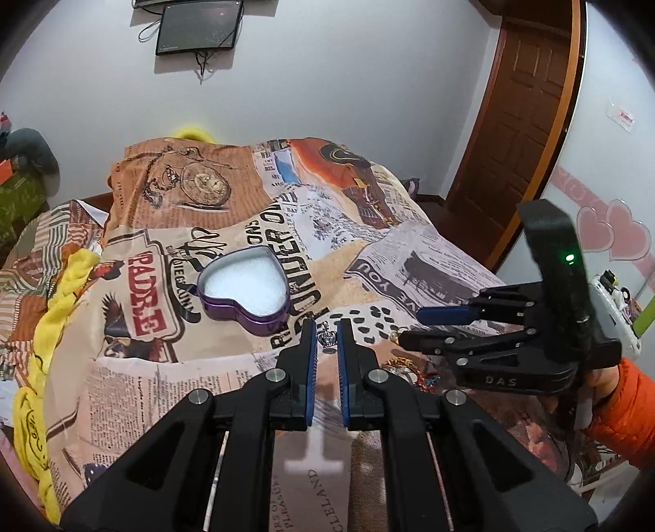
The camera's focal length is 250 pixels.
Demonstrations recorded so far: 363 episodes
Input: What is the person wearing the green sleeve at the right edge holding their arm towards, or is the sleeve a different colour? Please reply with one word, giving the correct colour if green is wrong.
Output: Orange
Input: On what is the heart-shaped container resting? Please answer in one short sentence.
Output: The heart-shaped container is resting on a fabric with a printed newspaper-style pattern.
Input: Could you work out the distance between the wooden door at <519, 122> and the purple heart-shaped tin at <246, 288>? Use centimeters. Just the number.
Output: 208.9
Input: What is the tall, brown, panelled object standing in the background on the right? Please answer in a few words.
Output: A wooden door
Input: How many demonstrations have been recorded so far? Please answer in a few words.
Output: 363 episodes
